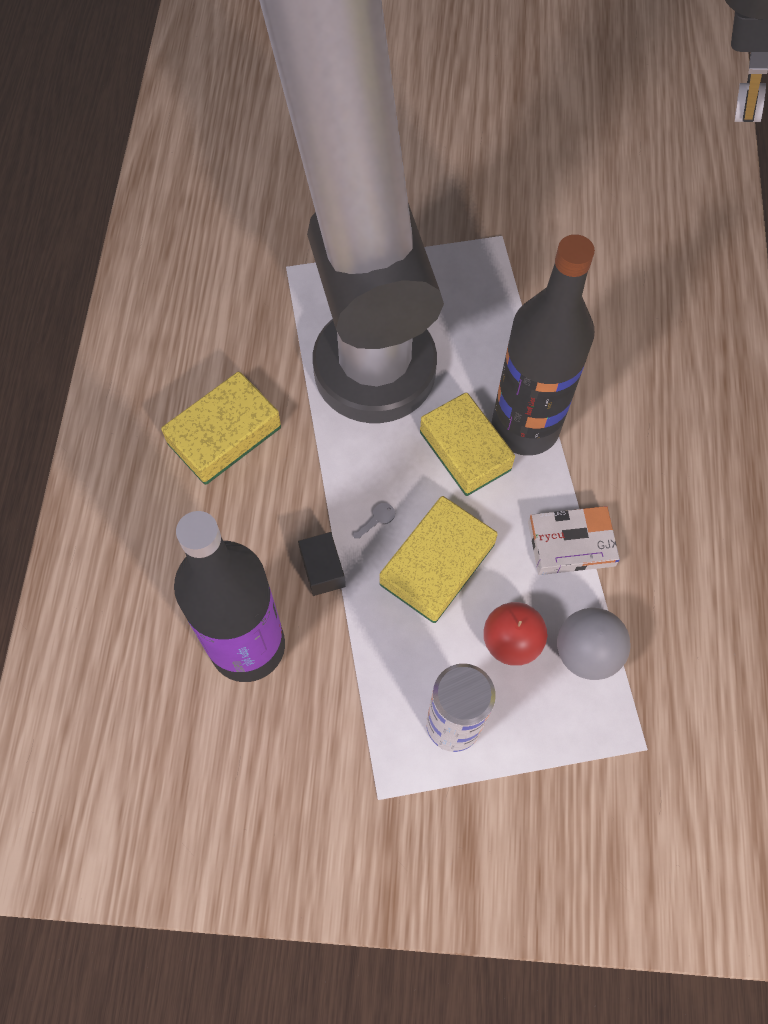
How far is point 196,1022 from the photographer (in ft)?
5.411

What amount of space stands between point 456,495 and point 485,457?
5.3 cm

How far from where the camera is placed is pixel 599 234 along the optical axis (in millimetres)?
1197

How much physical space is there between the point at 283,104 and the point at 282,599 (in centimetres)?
66.9

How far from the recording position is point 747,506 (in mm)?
1055

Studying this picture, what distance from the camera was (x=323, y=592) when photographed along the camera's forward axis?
100.8cm

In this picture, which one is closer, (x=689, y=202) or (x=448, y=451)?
(x=448, y=451)

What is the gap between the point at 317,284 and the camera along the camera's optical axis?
3.815 ft

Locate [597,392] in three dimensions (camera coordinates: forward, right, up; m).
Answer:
(1.110, 0.239, 0.134)

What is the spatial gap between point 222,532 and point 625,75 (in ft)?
2.658

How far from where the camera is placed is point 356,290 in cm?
88.4

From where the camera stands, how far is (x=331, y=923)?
2.919 ft

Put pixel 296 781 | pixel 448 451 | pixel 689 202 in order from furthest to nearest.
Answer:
pixel 689 202 > pixel 448 451 > pixel 296 781

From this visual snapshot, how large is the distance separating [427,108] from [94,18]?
170.2cm

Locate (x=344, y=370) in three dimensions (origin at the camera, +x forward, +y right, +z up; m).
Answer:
(1.072, -0.043, 0.153)

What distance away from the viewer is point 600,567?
1021mm

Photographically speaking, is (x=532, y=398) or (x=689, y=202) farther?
(x=689, y=202)
